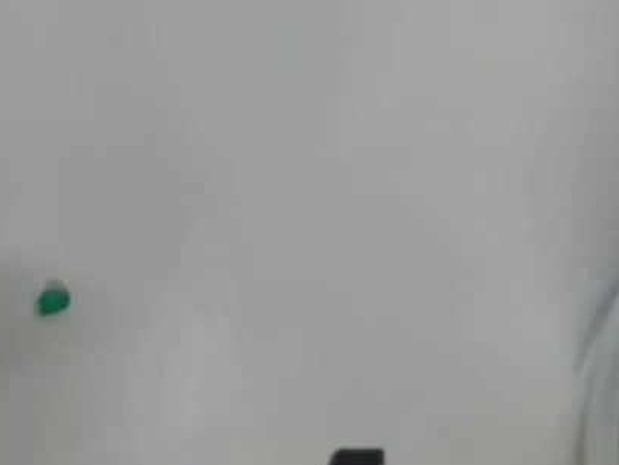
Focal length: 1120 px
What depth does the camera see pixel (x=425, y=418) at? About 29.0 centimeters.
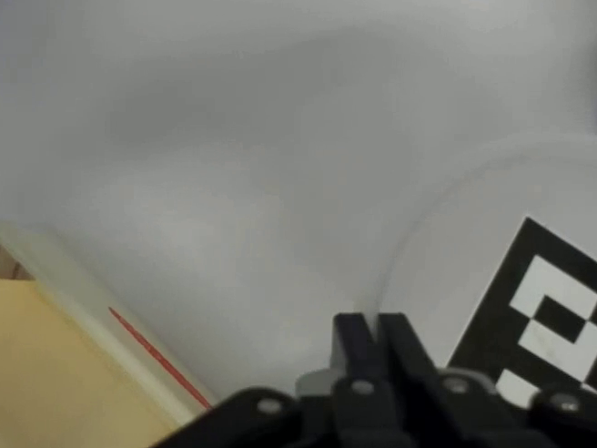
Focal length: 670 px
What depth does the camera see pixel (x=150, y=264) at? About 24.4 centimeters.
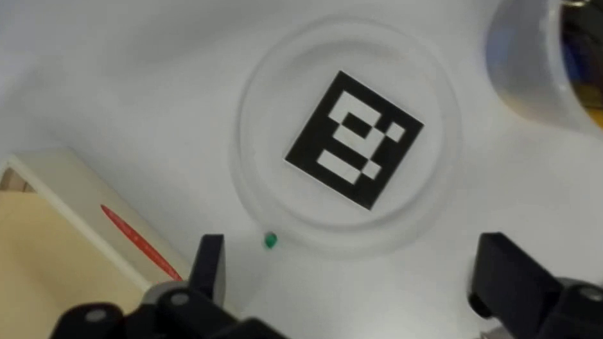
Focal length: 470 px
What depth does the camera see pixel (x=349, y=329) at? About 27.7 centimeters.
